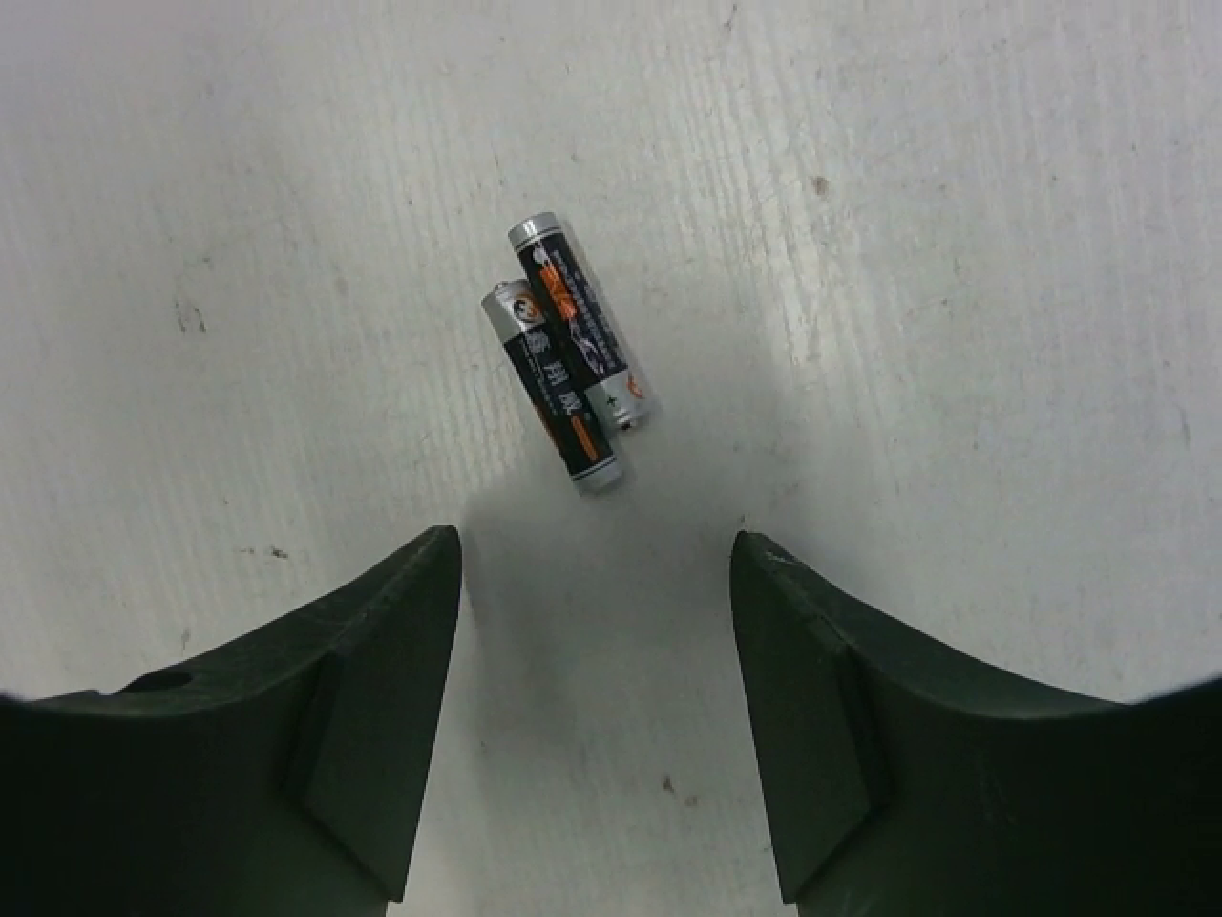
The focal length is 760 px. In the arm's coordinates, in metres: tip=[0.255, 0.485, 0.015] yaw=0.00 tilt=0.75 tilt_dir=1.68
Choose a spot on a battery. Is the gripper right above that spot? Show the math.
Battery: at (531, 342)
Spot straight below the gripper: (595, 544)
Offset right in the image ≈ -0.011 m
Offset up in the image ≈ 0.040 m
Image right, in the arm's axes = (cos(yaw), sin(yaw)) = (cos(0.00), sin(0.00)) = (1.000, 0.000)
Image up, in the arm's axes = (-sin(yaw), cos(yaw)) = (0.000, 1.000)
Move = offset right × image right + offset up × image up = -0.011 × (1.000, 0.000) + 0.040 × (0.000, 1.000) = (-0.011, 0.040) m
Goal = tip + move = (0.255, 0.485) + (-0.011, 0.040) = (0.244, 0.525) m
Distance to move = √((-0.011)² + 0.040²) = 0.041 m
Lined up (within 0.02 m)? 0.041 ≥ 0.02, so no
